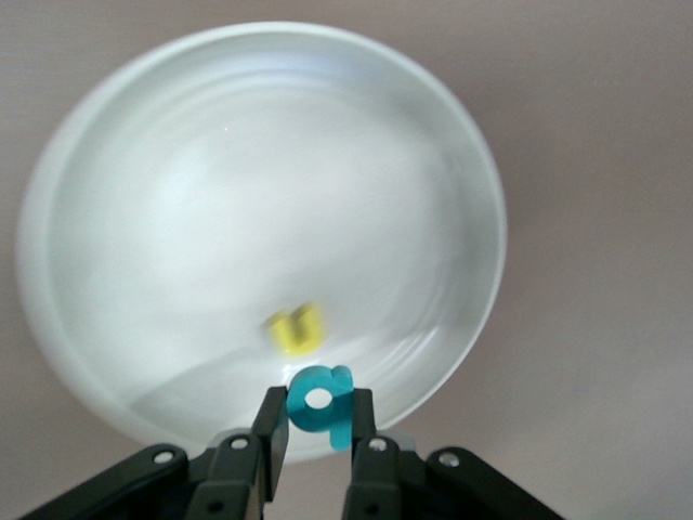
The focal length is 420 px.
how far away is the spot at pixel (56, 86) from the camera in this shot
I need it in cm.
approx. 15.9 cm
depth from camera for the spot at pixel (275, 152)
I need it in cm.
approx. 18.1 cm
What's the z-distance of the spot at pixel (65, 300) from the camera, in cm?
approx. 16.6 cm
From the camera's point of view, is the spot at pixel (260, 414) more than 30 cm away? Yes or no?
no
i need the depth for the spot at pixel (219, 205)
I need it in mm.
approx. 184 mm
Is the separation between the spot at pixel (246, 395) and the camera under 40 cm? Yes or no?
yes
